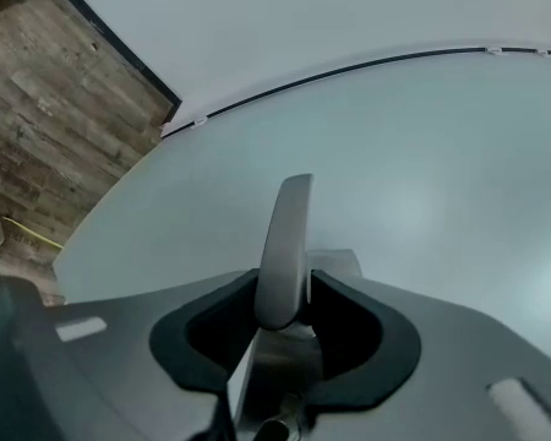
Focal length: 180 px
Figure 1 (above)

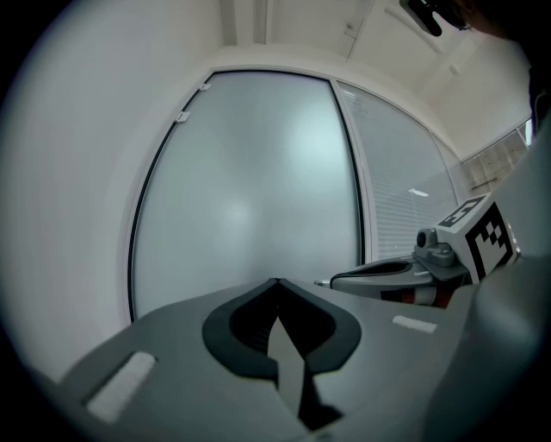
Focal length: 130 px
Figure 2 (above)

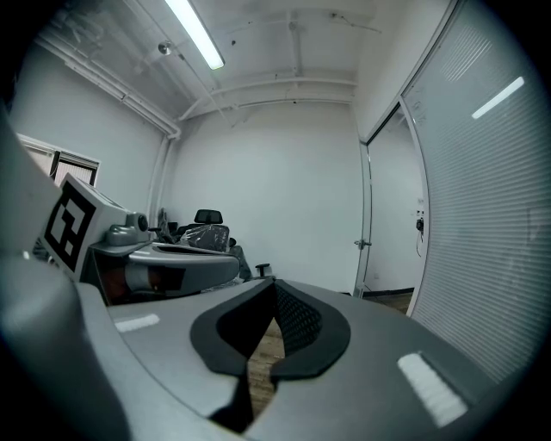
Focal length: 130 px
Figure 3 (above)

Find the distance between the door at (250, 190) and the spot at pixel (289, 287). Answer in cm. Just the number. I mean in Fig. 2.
37.4

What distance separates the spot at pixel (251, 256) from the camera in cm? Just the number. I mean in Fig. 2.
38.4

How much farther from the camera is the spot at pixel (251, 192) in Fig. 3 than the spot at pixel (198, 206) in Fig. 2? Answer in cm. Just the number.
146.4

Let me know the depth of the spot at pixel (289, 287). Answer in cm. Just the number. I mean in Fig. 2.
9.2

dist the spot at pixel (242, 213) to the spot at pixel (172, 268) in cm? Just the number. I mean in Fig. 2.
31.2

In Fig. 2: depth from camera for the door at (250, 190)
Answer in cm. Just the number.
42.2

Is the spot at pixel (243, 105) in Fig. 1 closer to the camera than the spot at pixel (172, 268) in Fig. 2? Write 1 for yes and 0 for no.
0

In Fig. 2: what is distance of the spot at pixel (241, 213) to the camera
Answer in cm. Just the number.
40.6

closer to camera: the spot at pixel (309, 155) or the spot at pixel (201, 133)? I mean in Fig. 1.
spot at pixel (309, 155)

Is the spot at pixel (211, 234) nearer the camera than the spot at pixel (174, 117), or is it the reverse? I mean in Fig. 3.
spot at pixel (211, 234)

